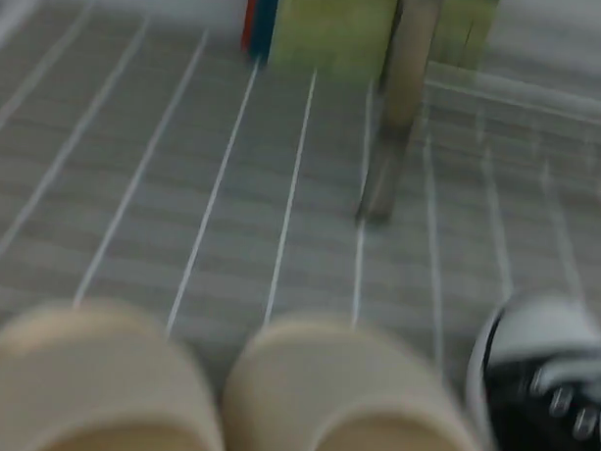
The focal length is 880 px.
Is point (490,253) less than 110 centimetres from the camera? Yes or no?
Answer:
yes
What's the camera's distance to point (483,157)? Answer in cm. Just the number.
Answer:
61.3
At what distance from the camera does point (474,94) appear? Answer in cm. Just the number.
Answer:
68.1
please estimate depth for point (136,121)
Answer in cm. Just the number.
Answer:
56.8
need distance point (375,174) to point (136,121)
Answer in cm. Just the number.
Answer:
15.3
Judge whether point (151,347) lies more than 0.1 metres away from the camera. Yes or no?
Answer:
yes
